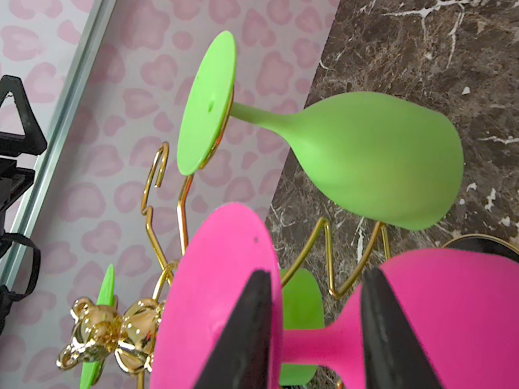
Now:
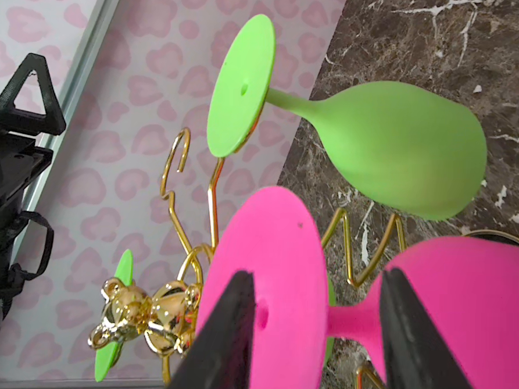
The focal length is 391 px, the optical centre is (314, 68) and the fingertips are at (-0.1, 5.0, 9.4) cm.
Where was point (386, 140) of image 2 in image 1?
[358, 151]
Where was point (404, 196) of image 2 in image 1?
[378, 206]
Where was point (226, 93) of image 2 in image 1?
[195, 110]
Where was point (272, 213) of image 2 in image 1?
[228, 231]
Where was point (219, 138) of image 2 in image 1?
[186, 156]
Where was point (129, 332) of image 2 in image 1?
[99, 352]
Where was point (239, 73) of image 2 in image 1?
[207, 90]
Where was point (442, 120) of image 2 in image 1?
[415, 128]
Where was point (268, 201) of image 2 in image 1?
[224, 218]
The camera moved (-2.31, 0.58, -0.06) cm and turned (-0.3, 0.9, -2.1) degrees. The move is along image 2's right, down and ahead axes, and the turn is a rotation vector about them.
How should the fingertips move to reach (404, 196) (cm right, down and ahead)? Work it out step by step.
In image 1: (378, 206)
Lens distortion: small
Corrected for the turn = (378, 206) rotated by (0.3, -0.9, 2.1) degrees = (367, 206)
Parallax in x = 367 − 404 = -37 px
Pixels from centre = 367 − 314 = 53 px
Depth = (focal length × move right − pixels from centre × move ahead) ÷ parallax = (391 × (-2.31) − 53 × (-0.06)) ÷ (-37) = (-903.21 − (-3.18)) ÷ (-37) = -900.03 ÷ (-37) = 24.3 cm
Right of the camera ≈ 5.6 cm
Down from the camera ≈ 7.4 cm
Offset = (right, down, depth) − fingertips = (5.6, 7.4, 24.3) − (-0.1, 5.0, 9.4) = (5.7, 2.4, 14.9) cm
Is that point where the fingertips would close? no
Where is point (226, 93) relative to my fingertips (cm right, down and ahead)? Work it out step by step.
In image 1: (195, 110)
Lens distortion: small
Corrected for the turn = (195, 110) rotated by (0.3, -0.9, 2.1) degrees = (187, 104)
Parallax in x = 187 − 226 = -39 px
Pixels from centre = 187 − 314 = -127 px
Depth = (focal length × move right − pixels from centre × move ahead) ÷ parallax = (391 × (-2.31) − (-127) × (-0.06)) ÷ (-39) = (-903.21 − 7.62) ÷ (-39) = -910.83 ÷ (-39) = 23.4 cm
Right of the camera = (x − centre x) × depth ÷ focal length = (226 − 314) × 23.4 ÷ 391 = -5.3 cm
Down from the camera = (y − centre y) × depth ÷ focal length = (93 − 68) × 23.4 ÷ 391 = 1.5 cm
Offset = (right, down, depth) − fingertips = (-5.3, 1.5, 23.4) − (-0.1, 5.0, 9.4) = (-5.2, -3.5, 14.0) cm
Is that point where the fingertips would close? no
